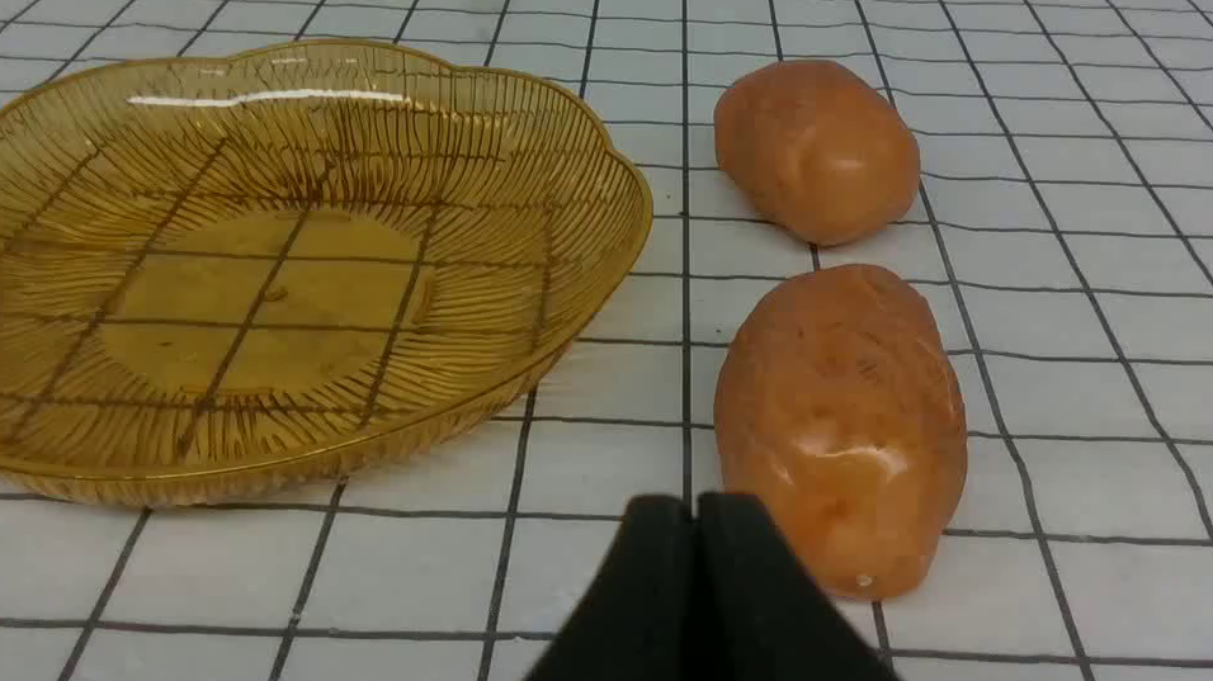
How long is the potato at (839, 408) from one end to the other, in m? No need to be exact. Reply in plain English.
The overall length of the potato at (839, 408) works out to 0.09 meters.
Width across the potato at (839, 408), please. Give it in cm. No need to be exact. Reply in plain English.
A gripper closing on the potato at (839, 408) needs an opening of about 6 centimeters.
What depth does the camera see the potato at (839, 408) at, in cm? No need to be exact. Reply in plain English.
The camera sees the potato at (839, 408) at a depth of 28 centimeters.
